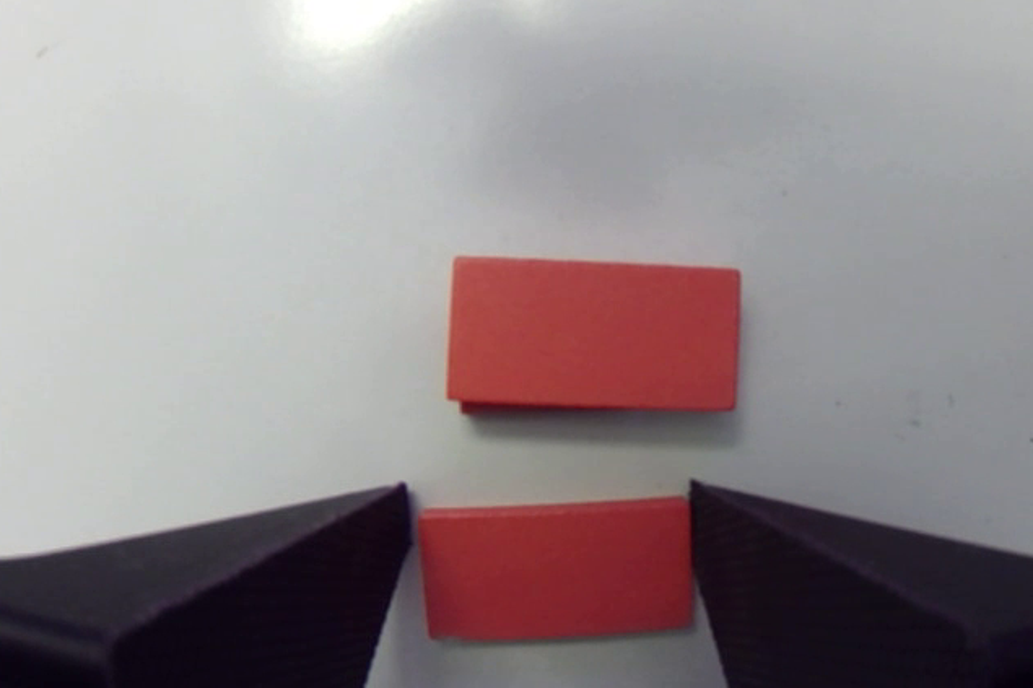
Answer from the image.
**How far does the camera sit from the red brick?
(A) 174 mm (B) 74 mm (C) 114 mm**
C

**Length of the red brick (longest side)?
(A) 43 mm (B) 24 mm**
A

